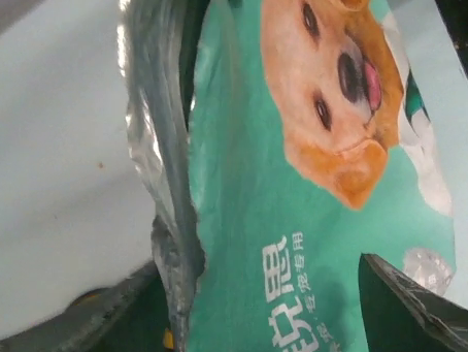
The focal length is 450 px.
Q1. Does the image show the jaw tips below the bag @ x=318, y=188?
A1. Yes.

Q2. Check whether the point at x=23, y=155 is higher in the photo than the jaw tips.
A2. Yes.

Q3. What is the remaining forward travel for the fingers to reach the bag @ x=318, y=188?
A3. Depth-wise, along the approach, the bag @ x=318, y=188 lies in front of the fingers by 3.0 centimeters.

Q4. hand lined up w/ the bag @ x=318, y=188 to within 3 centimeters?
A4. Yes.

